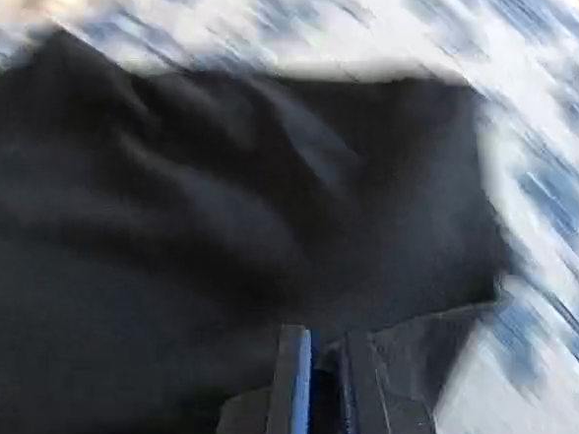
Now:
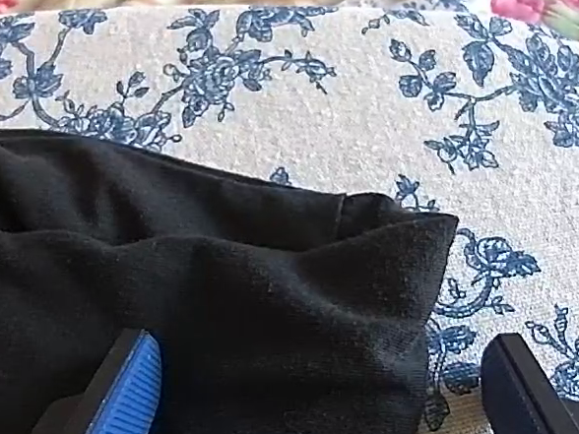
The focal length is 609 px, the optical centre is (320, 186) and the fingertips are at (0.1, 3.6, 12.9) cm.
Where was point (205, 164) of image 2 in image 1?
[304, 78]
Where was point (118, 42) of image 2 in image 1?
[205, 7]
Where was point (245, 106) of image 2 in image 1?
[317, 43]
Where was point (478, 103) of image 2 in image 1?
[473, 26]
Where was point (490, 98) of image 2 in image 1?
[481, 23]
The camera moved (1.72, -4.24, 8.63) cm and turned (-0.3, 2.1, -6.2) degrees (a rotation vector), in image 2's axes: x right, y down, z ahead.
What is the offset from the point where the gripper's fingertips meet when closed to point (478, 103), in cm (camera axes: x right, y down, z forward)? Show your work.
Match in image 1: (473, 26)
Lens distortion: too large to triangulate
Estimated depth ≈ 17.1 cm
Right of the camera ≈ 4.6 cm
Down from the camera ≈ -2.4 cm
From the fingertips = (right, down, depth) - fingertips = (4.6, -2.4, 17.1) - (0.1, 3.6, 12.9) = (4.5, -6.0, 4.2) cm
Between the fingers? no
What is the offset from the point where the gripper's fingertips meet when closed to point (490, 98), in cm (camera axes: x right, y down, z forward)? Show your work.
Match in image 1: (481, 23)
Lens distortion: too large to triangulate
Estimated depth ≈ 17.3 cm
Right of the camera ≈ 5.0 cm
Down from the camera ≈ -2.6 cm
From the fingertips = (right, down, depth) - fingertips = (5.0, -2.6, 17.3) - (0.1, 3.6, 12.9) = (4.9, -6.2, 4.4) cm
Between the fingers? no
